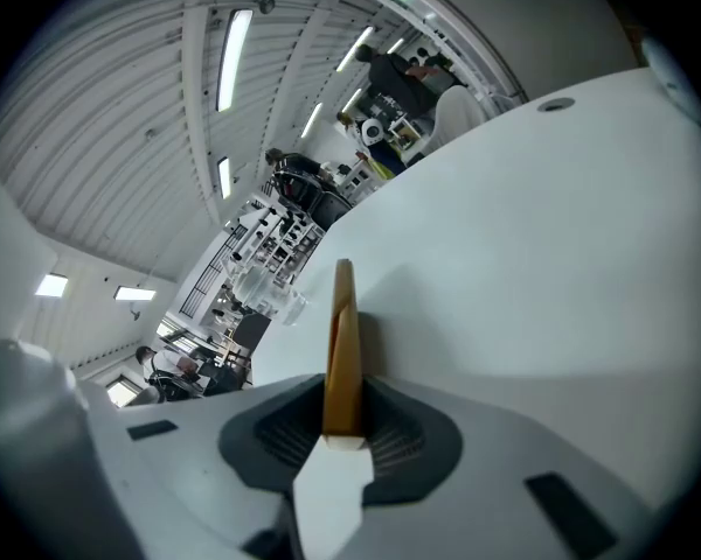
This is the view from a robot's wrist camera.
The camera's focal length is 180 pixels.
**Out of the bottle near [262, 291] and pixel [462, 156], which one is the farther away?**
The bottle near [262, 291]

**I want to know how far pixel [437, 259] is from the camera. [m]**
0.154 m

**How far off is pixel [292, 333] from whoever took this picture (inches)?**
13.6 in

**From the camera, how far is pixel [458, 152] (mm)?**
236 mm

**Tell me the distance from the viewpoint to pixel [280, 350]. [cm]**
34.2 cm

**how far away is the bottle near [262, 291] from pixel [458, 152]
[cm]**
44.4 cm

